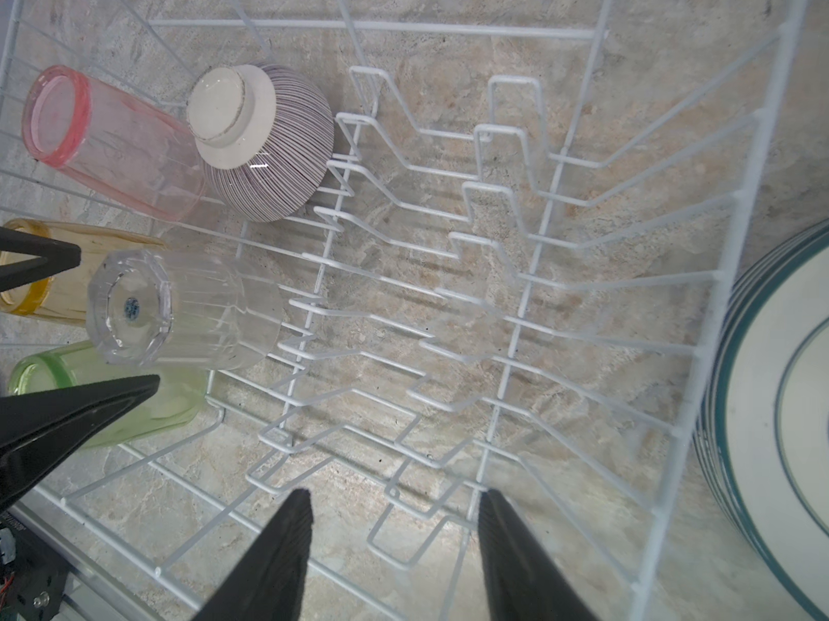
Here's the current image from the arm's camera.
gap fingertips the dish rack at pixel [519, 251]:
0.19 m
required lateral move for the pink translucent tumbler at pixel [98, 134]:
left
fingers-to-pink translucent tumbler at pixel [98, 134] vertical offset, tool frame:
up: 0.08 m
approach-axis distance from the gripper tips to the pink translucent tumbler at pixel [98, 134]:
0.20 m
